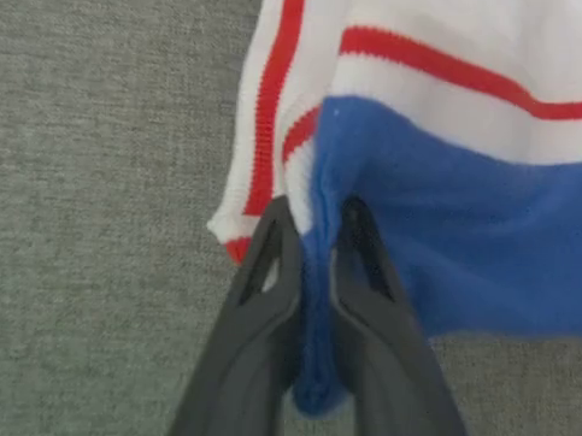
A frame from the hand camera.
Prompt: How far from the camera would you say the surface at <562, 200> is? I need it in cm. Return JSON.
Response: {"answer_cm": 15.3}

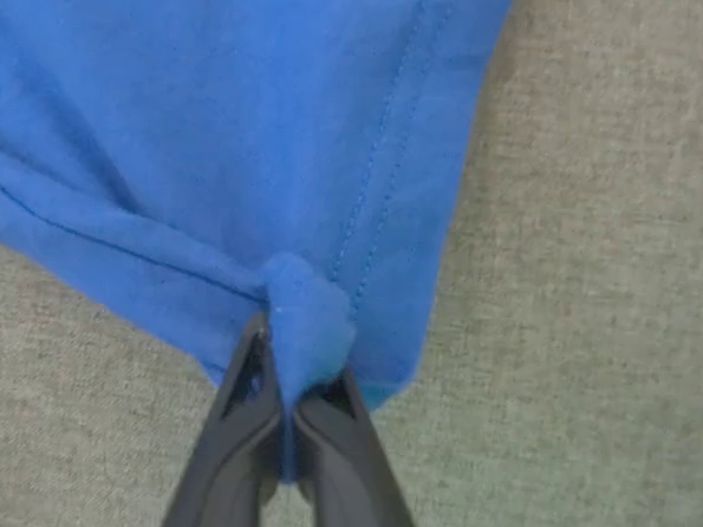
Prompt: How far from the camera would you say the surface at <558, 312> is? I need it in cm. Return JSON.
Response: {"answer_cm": 13.1}

